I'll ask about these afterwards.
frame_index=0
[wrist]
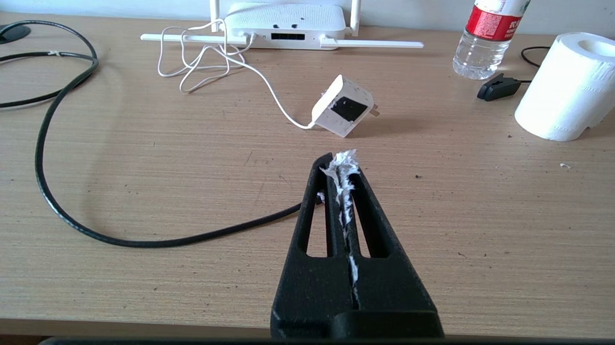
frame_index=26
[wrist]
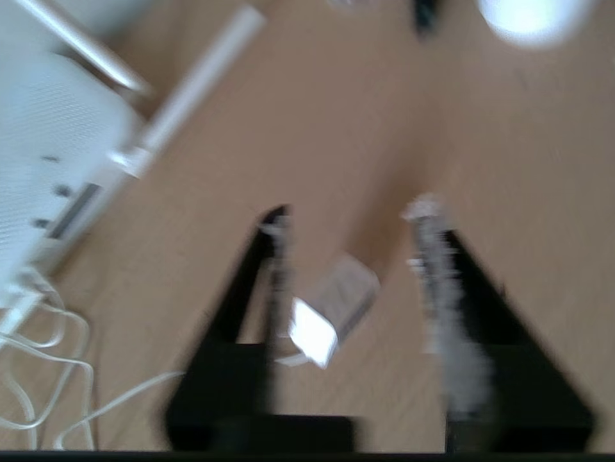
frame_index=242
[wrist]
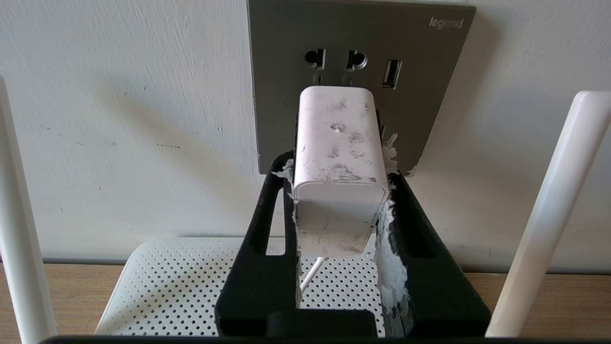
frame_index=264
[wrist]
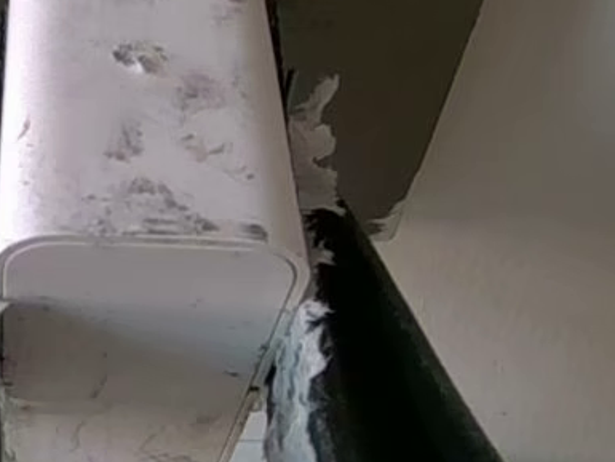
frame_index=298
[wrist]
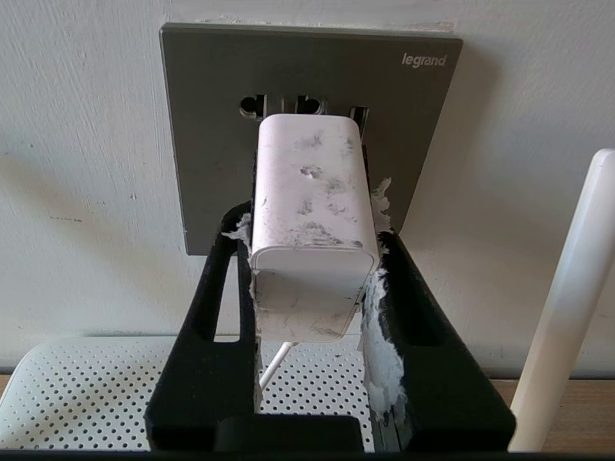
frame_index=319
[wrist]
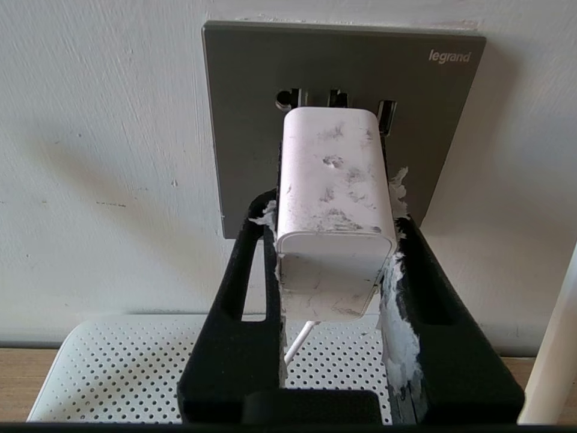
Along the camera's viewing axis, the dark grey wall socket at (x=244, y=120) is 138 mm out.
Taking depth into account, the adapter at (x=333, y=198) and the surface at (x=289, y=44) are 53 mm apart.
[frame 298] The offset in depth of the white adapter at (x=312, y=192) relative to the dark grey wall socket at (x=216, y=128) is -30 mm.
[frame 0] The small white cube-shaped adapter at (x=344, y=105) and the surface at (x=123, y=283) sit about 260 mm from each other.
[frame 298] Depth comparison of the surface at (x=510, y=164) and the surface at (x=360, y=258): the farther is the surface at (x=510, y=164).
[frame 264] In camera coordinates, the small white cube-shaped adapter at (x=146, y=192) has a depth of 97 mm.
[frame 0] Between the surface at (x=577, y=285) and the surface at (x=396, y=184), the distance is 167 mm.
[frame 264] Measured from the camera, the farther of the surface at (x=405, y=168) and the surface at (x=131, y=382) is the surface at (x=405, y=168).
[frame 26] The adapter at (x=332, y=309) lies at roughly 223 mm from the camera.
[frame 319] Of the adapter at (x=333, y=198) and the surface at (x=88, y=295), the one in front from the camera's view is the adapter at (x=333, y=198).
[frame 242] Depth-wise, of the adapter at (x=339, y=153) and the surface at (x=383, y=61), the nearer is the adapter at (x=339, y=153).
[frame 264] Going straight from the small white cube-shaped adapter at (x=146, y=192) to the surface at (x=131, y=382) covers 24 mm.
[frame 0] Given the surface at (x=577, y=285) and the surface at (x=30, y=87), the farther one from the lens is the surface at (x=30, y=87).
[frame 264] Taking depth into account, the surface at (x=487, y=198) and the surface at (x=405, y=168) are 22 mm apart.
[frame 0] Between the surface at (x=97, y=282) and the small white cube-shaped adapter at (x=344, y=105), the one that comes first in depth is the surface at (x=97, y=282).
